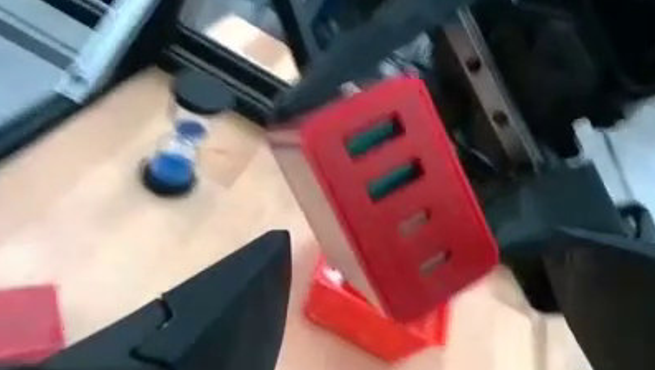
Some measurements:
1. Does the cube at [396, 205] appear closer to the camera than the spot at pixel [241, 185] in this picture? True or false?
True.
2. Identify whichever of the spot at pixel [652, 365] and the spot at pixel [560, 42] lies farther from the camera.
The spot at pixel [560, 42].
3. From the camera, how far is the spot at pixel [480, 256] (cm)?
10.6 centimetres.
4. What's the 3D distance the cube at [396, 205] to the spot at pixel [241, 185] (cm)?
41.1 centimetres.
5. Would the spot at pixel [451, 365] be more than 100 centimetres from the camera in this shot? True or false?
False.
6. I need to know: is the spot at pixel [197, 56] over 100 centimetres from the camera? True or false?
False.
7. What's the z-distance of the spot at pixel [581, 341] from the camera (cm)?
9.3 centimetres.
